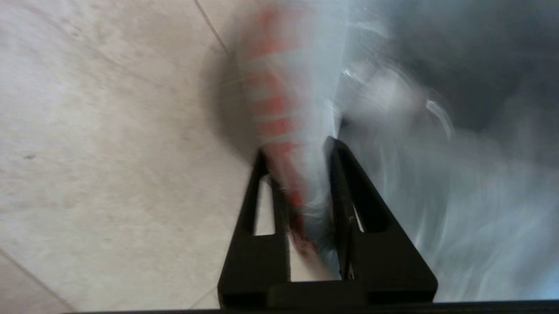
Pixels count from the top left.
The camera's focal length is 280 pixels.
* **range the spot at (37, 85) to the spot at (71, 142) (meters):** 0.066
* **distance from camera to the spot at (37, 241) (meters):** 0.307
* **camera-to-spot at (111, 302) distance (meters):** 0.345
